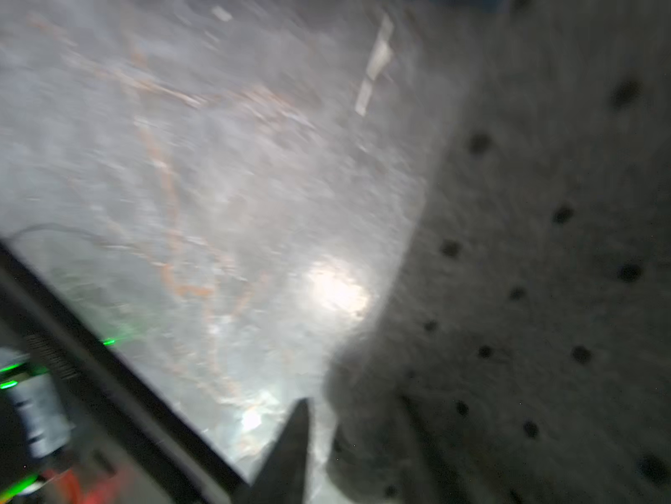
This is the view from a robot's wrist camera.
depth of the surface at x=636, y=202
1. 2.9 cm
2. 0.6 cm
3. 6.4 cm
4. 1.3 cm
3
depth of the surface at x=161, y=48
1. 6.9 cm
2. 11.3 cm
2
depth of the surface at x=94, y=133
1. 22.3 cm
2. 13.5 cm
2
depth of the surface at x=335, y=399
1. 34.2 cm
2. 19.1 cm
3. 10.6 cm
3
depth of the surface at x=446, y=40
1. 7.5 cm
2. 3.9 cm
1
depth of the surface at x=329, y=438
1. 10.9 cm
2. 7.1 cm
1
